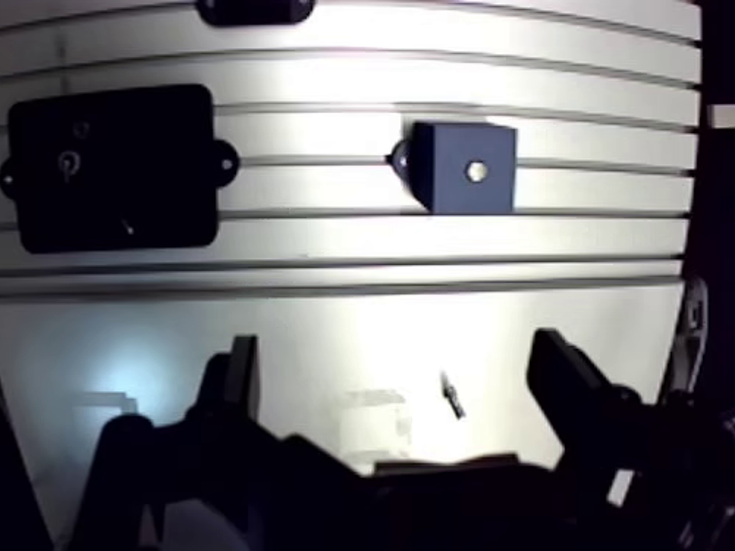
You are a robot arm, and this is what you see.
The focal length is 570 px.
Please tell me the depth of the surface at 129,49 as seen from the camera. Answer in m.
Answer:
It's roughly 0.449 meters from the lens.
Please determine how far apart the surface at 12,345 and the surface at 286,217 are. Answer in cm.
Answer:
About 32.5 centimeters apart.
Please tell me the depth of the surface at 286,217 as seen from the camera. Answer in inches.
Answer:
That's 20.7 inches.
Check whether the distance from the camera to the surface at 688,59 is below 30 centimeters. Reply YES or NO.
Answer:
NO
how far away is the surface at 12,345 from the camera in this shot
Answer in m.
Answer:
About 0.508 meters.
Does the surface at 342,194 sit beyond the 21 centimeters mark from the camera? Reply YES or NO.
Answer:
YES
